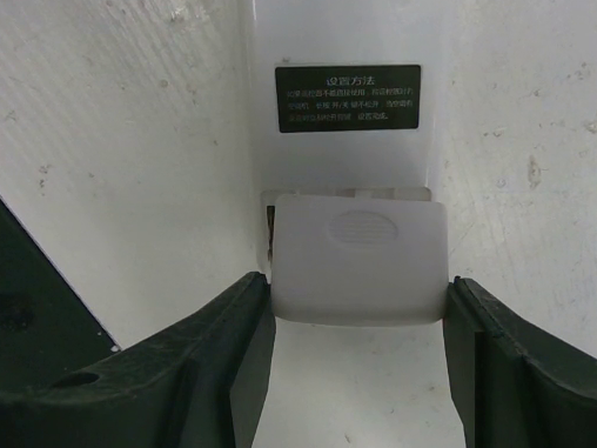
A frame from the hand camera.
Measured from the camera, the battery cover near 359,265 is 0.137 m away.
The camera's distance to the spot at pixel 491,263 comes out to 0.174 m.
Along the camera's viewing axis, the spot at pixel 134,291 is 0.181 m out.
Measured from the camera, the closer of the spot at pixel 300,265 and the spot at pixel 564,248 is the spot at pixel 300,265.
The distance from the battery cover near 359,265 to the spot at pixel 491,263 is 0.064 m.
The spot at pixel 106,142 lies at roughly 0.157 m from the camera.
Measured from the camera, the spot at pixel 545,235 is 0.168 m away.
